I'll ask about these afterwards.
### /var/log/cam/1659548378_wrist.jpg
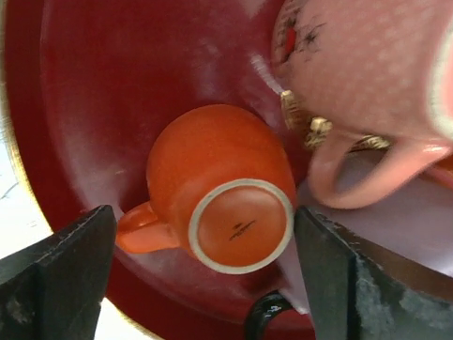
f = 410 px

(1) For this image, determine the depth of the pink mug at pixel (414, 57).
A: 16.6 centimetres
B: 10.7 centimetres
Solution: B
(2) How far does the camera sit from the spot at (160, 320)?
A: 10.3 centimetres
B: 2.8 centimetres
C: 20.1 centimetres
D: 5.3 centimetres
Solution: C
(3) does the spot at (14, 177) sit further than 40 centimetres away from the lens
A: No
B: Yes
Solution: A
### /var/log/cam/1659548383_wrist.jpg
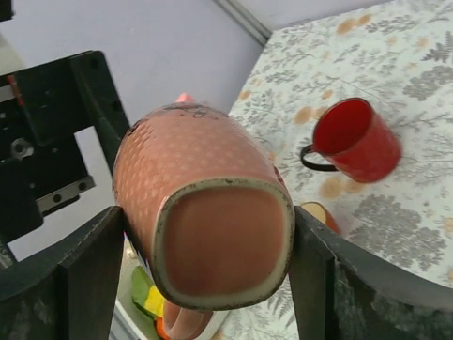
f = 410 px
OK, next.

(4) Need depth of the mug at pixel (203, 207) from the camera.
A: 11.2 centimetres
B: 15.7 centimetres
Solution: A
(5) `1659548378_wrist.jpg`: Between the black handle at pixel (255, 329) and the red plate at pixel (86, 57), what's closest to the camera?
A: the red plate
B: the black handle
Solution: A
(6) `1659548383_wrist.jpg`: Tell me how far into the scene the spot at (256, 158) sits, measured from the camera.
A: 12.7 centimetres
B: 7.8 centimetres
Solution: A
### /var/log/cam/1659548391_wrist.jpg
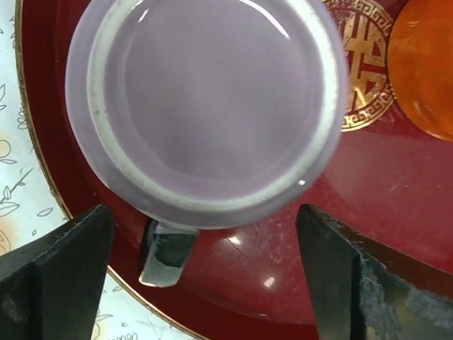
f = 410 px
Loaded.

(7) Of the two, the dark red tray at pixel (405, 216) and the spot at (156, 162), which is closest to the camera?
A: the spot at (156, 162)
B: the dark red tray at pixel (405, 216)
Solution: A
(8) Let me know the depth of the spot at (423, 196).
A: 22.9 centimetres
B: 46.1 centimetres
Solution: A
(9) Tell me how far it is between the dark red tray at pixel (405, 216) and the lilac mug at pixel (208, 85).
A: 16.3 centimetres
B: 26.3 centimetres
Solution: A
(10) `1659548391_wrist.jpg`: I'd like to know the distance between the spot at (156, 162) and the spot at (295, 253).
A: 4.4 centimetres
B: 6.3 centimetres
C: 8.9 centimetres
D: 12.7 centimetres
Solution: D
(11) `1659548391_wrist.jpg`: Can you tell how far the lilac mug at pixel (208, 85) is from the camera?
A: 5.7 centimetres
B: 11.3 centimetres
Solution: B
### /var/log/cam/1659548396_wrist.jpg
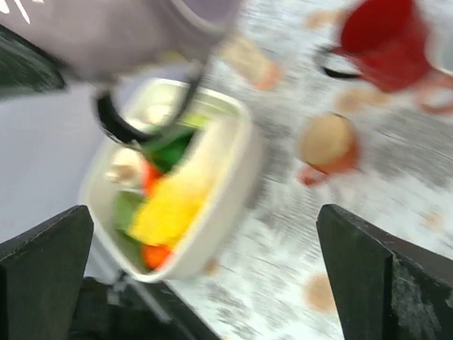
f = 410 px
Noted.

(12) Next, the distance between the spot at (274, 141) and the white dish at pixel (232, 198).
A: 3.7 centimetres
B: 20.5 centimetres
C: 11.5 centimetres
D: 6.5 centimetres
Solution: C
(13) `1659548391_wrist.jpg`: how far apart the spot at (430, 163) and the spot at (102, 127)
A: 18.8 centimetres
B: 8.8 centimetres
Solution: A
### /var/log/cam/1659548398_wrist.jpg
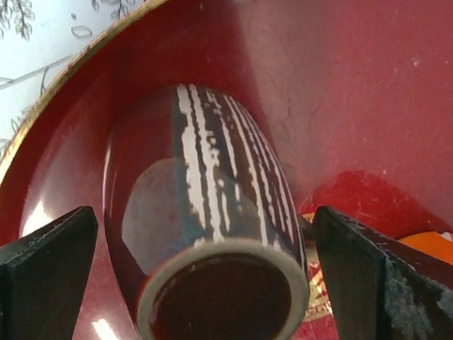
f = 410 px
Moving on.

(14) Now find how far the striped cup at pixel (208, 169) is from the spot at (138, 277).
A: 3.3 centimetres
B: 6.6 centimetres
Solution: A
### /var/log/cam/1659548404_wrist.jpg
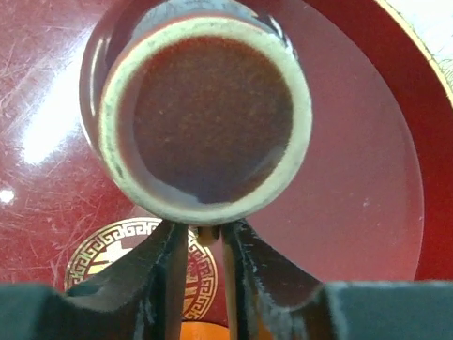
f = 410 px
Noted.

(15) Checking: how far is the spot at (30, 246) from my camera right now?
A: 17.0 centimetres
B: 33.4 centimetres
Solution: A
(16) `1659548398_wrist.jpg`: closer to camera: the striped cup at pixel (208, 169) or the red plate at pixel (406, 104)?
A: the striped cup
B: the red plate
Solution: A
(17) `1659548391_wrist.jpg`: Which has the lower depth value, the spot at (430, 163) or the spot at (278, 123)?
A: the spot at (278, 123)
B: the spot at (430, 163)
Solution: A
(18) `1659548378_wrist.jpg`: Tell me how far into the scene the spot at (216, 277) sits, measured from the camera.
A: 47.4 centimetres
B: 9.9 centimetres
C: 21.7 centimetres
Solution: C
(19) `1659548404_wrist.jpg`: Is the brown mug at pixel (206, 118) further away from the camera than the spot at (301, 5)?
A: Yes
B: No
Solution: B
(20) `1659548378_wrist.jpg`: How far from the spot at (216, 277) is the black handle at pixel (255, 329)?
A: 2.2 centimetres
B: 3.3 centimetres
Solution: B
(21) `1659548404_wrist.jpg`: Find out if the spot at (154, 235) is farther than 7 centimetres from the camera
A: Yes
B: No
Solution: A
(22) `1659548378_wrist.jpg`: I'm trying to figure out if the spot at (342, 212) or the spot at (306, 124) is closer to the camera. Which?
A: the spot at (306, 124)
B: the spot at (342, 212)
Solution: B
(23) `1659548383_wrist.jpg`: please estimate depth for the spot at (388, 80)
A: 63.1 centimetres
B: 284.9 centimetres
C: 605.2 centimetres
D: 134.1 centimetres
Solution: A
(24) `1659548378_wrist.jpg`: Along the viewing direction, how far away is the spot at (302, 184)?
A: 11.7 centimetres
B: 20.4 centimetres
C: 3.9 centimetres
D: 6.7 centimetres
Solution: B
